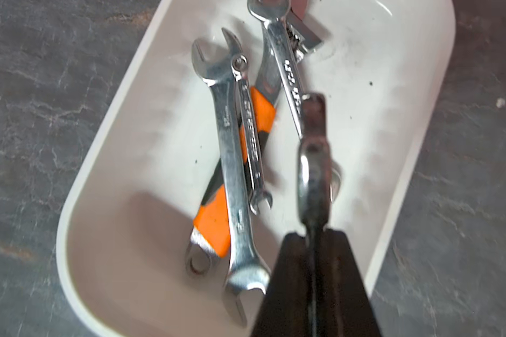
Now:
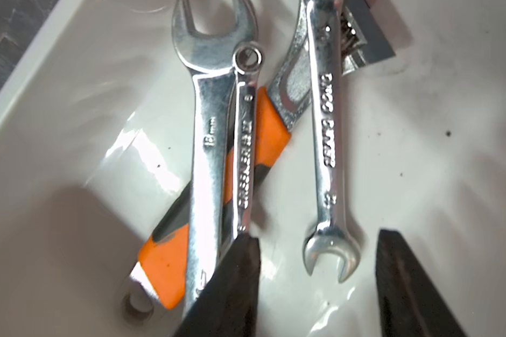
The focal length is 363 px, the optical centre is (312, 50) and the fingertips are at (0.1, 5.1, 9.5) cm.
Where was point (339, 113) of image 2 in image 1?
[301, 85]
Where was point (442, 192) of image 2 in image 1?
[377, 119]
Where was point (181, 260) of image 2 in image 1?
[223, 213]
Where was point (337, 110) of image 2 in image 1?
[299, 83]
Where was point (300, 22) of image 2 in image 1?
[265, 41]
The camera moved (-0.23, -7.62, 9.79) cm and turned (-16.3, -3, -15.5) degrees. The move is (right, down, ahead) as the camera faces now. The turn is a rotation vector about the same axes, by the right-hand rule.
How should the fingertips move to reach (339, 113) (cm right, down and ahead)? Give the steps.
Same point in image 1: (301, 85)
Lens distortion: small
Without the rotation = (301, 85) rotated by (16.3, 3, 15.5) degrees = (325, -20)
Parallax in y = -20 − 113 = -133 px
Pixels from centre = -20 − 50 = -70 px
Depth = (focal length × move down − pixels from centre × move ahead) / parallax = (363 × (-7.62) − (-70) × 9.79) / (-133) = (-2766.06 − (-685.3)) / (-133) = -2080.76 / (-133) = 15.6 cm
Right of the camera ≈ 1.2 cm
Down from the camera ≈ 2.5 cm
From the fingertips = (right, down, depth) − fingertips = (1.2, 2.5, 15.6) − (0.1, 5.1, 9.5) = (1.1, -2.6, 6.1) cm
Between the fingers? no
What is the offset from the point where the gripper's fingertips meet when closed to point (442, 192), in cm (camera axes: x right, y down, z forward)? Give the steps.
Same point in image 1: (377, 119)
Lens distortion: small
Without the rotation = (377, 119) rotated by (16.3, 3, 15.5) degrees = (388, 33)
Parallax in y = 33 − 192 = -159 px
Pixels from centre = 33 − 50 = -17 px
Depth = (focal length × move down − pixels from centre × move ahead) / parallax = (363 × (-7.62) − (-17) × 9.79) / (-159) = (-2766.06 − (-166.43)) / (-159) = -2599.63 / (-159) = 16.3 cm
Right of the camera ≈ 5.9 cm
Down from the camera ≈ 6.0 cm
From the fingertips = (right, down, depth) − fingertips = (5.9, 6.0, 16.3) − (0.1, 5.1, 9.5) = (5.8, 0.9, 6.8) cm
Between the fingers? no
